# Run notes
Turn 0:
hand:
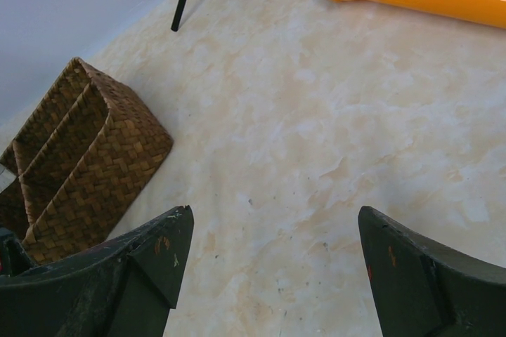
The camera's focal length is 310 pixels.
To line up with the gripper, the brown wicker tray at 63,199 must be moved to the right in this image.
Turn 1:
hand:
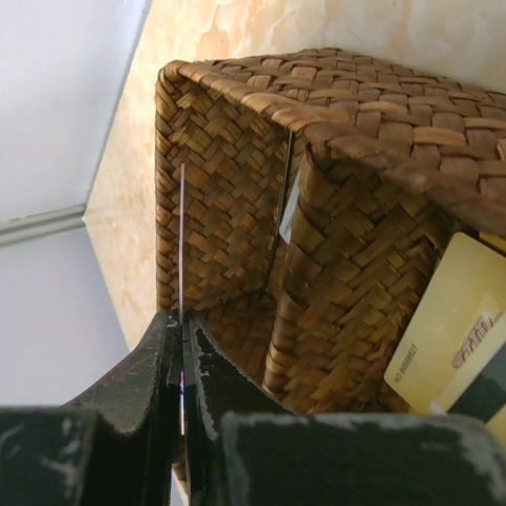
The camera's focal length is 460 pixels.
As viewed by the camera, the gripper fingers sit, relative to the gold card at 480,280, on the left.
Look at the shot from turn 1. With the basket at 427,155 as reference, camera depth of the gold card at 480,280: farther.
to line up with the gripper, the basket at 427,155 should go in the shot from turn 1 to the left.
